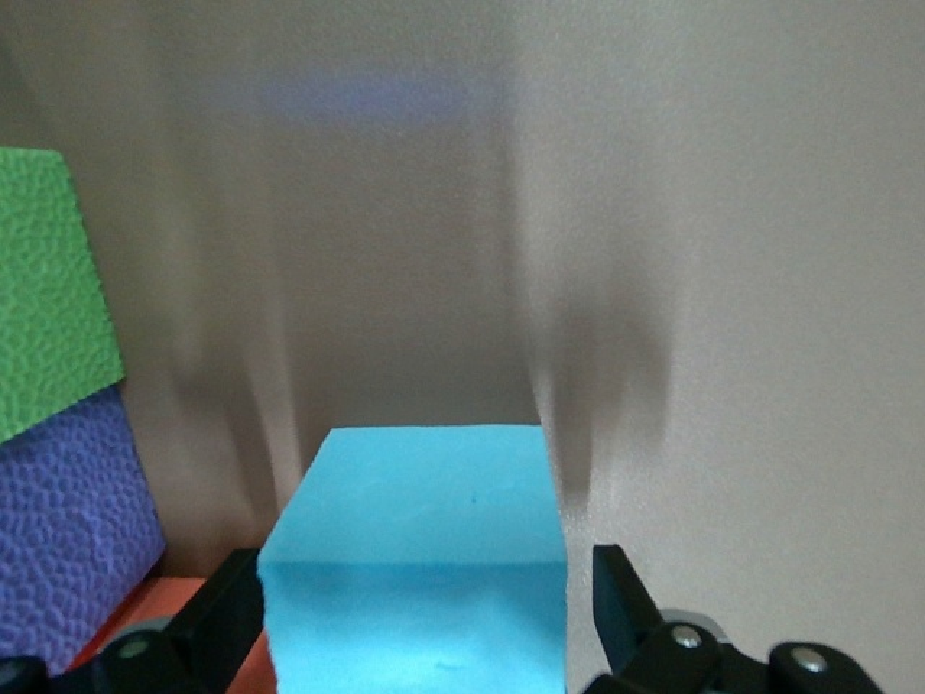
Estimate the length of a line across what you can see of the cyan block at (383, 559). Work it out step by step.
Physical size ≈ 6.0 cm
Opposite edges: (259, 559), (564, 559)
Apparent size = 564 - 259 = 305 px
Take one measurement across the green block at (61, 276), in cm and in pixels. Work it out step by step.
Physical size ≈ 6.5 cm
Opposite edges: (61, 156), (61, 409)
Apparent size = 409 - 156 = 253 px
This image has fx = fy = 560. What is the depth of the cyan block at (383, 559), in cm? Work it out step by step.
Depth = focal length × physical size / apparent size = 560 × 6.0 / 305 = 11.0 cm
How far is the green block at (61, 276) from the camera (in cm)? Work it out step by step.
Depth = focal length × physical size / apparent size = 560 × 6.5 / 253 = 14.4 cm
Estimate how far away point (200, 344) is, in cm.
15.7
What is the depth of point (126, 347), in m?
0.158
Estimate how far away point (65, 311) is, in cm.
14.0
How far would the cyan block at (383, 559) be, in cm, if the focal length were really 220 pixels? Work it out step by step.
Depth = focal length × physical size / apparent size = 220 × 6.0 / 305 = 4.3 cm
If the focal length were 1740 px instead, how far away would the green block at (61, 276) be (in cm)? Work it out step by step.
Depth = focal length × physical size / apparent size = 1740 × 6.5 / 253 = 44.7 cm
